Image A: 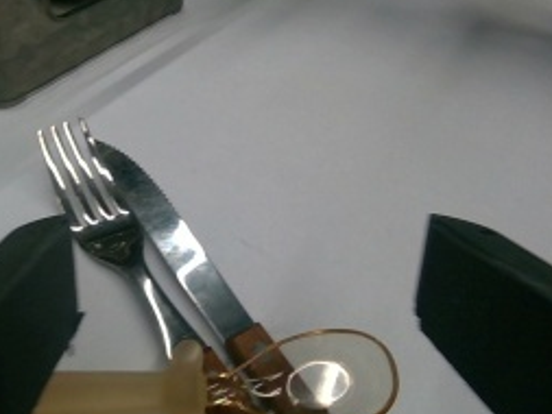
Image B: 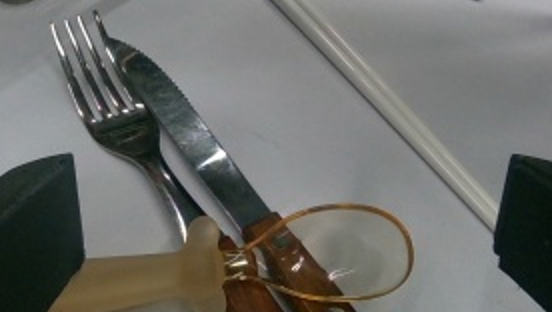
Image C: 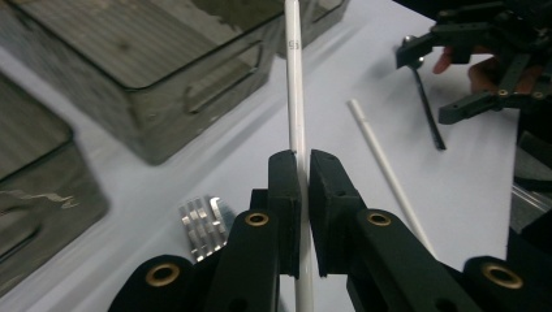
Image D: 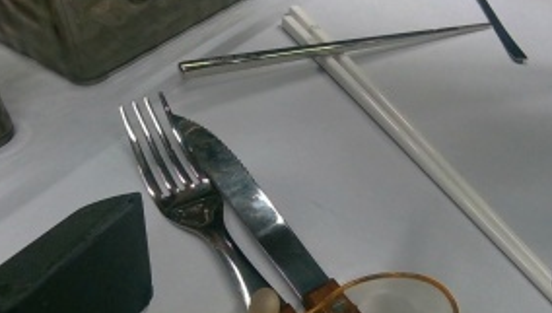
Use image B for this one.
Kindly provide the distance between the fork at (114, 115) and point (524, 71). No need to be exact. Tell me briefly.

I get 216 mm.

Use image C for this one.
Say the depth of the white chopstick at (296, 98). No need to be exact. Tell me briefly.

118 mm, roughly.

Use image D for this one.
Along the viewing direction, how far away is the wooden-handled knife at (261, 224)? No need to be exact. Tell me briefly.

Approximately 160 mm.

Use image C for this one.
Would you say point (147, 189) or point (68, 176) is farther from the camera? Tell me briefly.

Point (147, 189) is more distant.

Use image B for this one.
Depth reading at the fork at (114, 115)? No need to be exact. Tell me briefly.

Approximately 157 mm.

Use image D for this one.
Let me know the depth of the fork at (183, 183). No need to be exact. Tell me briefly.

I'd estimate 173 mm.

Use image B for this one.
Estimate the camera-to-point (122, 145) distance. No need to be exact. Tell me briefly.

Maybe 149 mm.

